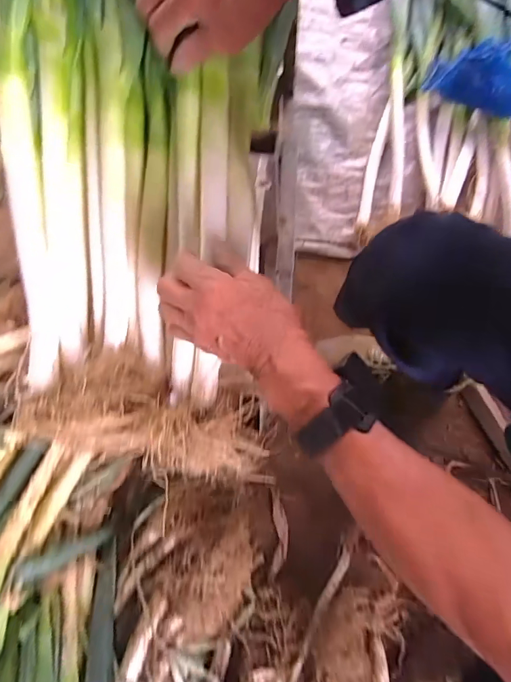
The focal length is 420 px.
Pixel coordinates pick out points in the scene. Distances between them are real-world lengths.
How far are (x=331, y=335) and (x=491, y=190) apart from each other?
0.383 metres

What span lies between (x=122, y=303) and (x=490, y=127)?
27.26 inches

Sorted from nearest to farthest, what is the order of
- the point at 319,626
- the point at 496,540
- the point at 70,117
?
1. the point at 496,540
2. the point at 70,117
3. the point at 319,626

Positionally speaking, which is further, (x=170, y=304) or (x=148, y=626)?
(x=148, y=626)

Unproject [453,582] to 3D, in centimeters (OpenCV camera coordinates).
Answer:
(11.9, 13.9, 25.5)

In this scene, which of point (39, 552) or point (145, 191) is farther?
point (39, 552)

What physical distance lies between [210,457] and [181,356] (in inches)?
4.19

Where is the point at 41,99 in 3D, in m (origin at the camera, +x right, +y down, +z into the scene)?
(-0.216, -0.250, 0.416)

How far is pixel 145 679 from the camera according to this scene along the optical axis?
605 millimetres

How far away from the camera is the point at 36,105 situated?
419 millimetres

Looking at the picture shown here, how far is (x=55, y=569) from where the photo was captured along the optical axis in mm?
632

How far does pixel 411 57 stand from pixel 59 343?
2.721ft

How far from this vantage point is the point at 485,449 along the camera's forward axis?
72.3 centimetres

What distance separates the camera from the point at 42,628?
0.632 m

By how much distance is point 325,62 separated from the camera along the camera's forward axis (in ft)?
2.547

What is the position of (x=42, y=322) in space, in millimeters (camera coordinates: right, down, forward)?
(-224, -26, 464)

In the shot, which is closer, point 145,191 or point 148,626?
point 145,191

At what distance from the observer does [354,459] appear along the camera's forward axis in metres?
0.298

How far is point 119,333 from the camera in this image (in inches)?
18.31

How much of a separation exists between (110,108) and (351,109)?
552mm

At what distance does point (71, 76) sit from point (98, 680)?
2.408ft

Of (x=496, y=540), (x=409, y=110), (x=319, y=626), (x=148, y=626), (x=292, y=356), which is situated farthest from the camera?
(x=409, y=110)

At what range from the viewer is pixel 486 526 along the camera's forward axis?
273 millimetres
